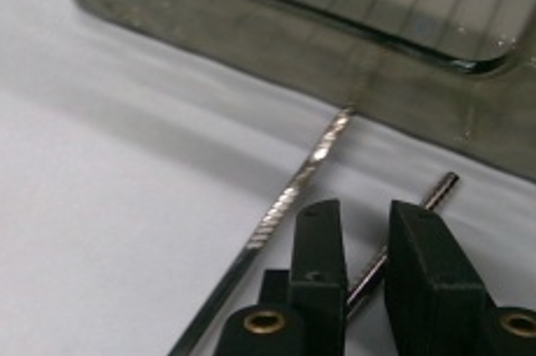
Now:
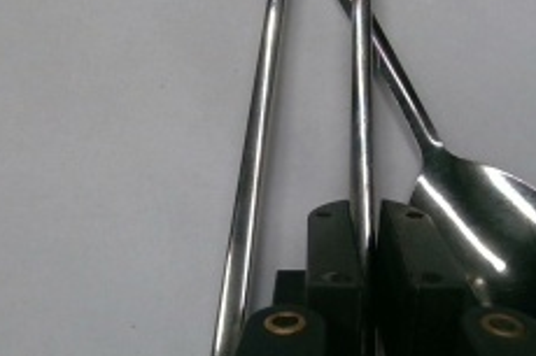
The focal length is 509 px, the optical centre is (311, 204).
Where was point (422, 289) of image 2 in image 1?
on the gripper
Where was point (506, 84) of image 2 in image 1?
out of view
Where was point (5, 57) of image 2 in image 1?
out of view
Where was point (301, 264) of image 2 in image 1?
on the gripper
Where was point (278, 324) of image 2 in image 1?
on the gripper
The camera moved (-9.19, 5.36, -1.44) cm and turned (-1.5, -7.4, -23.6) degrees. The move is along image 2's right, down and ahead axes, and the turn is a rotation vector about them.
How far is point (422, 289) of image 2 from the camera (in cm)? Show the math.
Match in image 1: it moves with the camera, so can't triangulate
Depth ≈ 6.8 cm
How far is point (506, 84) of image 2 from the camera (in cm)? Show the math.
Match in image 1: out of view, so can't triangulate
Depth ≈ 12.1 cm
